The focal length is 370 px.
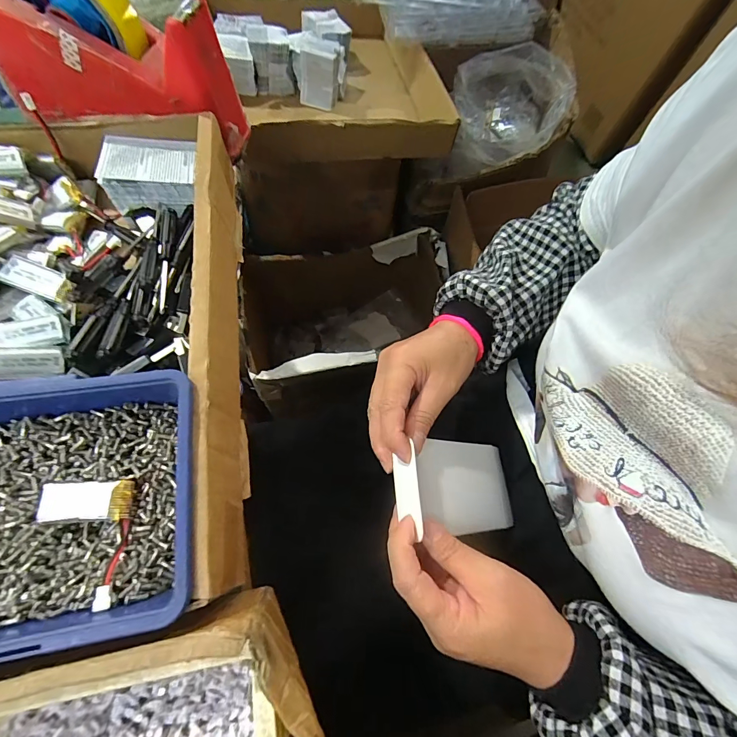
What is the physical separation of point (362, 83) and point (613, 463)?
2.456 ft

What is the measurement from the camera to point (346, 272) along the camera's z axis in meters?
0.83

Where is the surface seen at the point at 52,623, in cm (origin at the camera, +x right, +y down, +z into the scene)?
(-14.4, 11.6, 17.0)

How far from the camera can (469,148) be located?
0.67 metres

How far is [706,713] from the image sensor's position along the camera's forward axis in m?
0.20

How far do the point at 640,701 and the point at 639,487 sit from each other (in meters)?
0.11

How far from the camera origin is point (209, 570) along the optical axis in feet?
0.58

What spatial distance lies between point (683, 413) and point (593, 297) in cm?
9.3

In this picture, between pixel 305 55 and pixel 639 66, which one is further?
pixel 639 66

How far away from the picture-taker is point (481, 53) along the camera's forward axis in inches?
25.88

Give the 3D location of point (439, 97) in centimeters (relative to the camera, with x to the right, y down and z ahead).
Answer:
(12.2, -46.7, 64.2)

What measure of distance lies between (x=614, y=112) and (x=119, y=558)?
1.81 meters

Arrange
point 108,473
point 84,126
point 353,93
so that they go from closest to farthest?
1. point 108,473
2. point 84,126
3. point 353,93

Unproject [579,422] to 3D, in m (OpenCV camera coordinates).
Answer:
(0.132, 0.034, 0.233)

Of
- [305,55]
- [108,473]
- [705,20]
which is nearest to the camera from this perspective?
[108,473]

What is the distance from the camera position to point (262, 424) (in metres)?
0.66

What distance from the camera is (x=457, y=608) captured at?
216mm

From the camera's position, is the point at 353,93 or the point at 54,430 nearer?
the point at 54,430

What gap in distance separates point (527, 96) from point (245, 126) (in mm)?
663

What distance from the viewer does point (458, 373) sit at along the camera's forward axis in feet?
0.92

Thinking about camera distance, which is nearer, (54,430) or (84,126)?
(54,430)

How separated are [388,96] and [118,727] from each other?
82.7cm

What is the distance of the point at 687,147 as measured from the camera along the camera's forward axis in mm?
200
